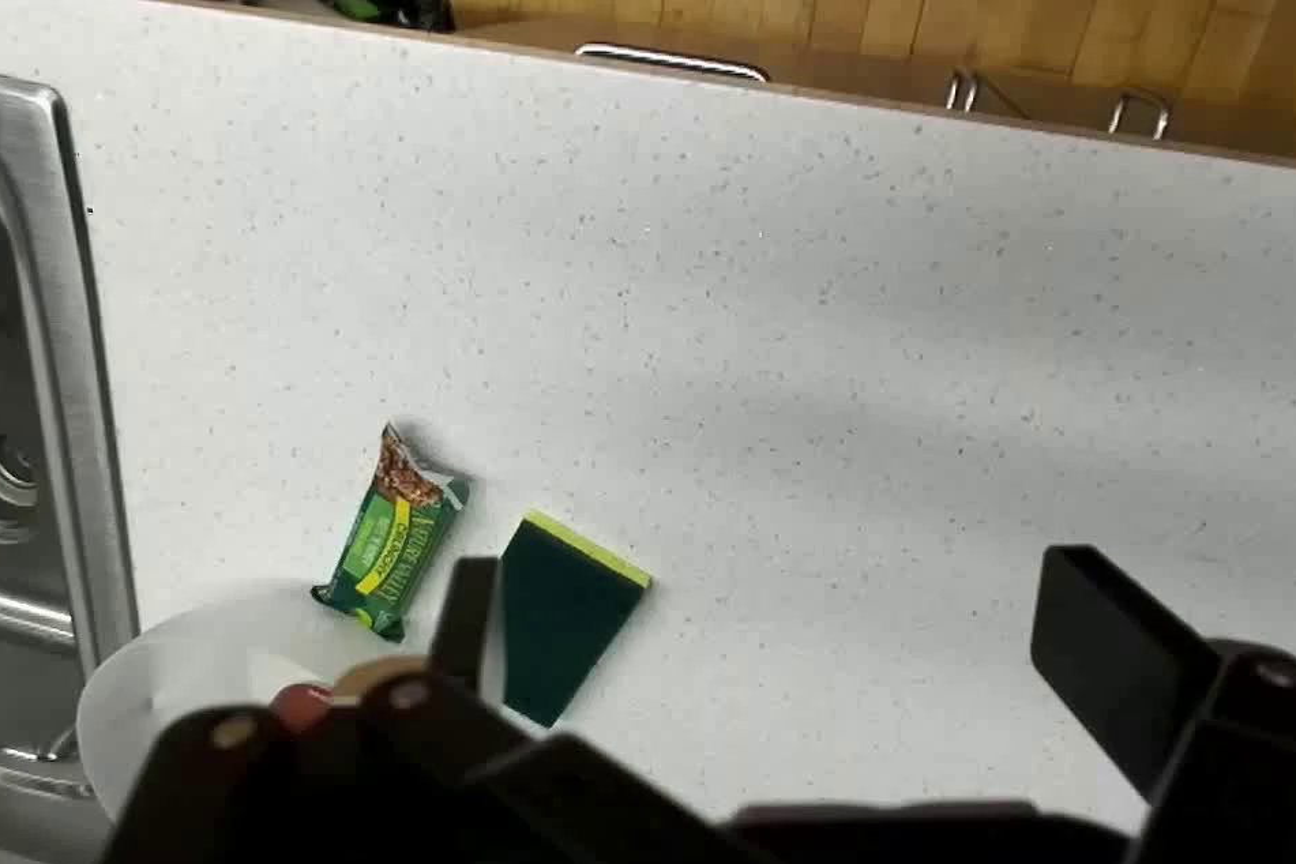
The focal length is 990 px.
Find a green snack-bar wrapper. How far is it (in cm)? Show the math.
Pixel: (413, 502)
Opposite edges: (356, 517), (433, 552)
Size in the image = √((433 − 356)² + (552 − 517)²) = 85 px
Real size ≈ 4.3 cm
Distance = focal length × real size / size in the image = 990 × 4.3 / 85 = 50.1 cm
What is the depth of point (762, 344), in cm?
43.4
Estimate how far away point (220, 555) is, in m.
0.564
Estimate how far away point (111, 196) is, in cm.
47.9
